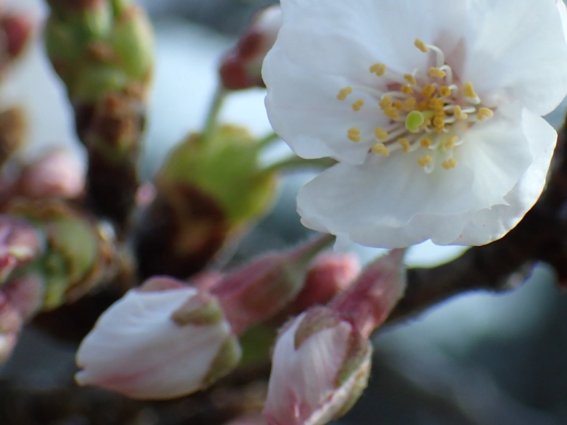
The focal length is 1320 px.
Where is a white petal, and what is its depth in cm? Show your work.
Position in the image: (387, 200)
Edge pixels: (298, 202), (472, 200)
Size in pixels = sqrt((472 - 298)**2 + (202 - 200)**2) = 174 px
Physical size ~ 1.5 cm
Distance from the camera = focal length * physical size / size in pixels = 1320 * 1.5 / 174 = 11.4 cm
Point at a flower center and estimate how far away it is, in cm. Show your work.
Position in the image: (419, 111)
Edge pixels: (337, 97), (492, 111)
Size in pixels = sqrt((492 - 337)**2 + (111 - 97)**2) = 156 px
Physical size ~ 1.5 cm
Distance from the camera = focal length * physical size / size in pixels = 1320 * 1.5 / 156 = 12.7 cm
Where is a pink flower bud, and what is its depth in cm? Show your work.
Position in the image: (158, 342)
Edge pixels: (76, 360), (230, 328)
Size in pixels = sqrt((230 - 76)**2 + (360 - 328)**2) = 157 px
Physical size ~ 1.4 cm
Distance from the camera = focal length * physical size / size in pixels = 1320 * 1.4 / 157 = 11.8 cm
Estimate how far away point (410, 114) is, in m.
0.124
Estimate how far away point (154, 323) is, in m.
0.116
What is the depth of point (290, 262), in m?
0.126
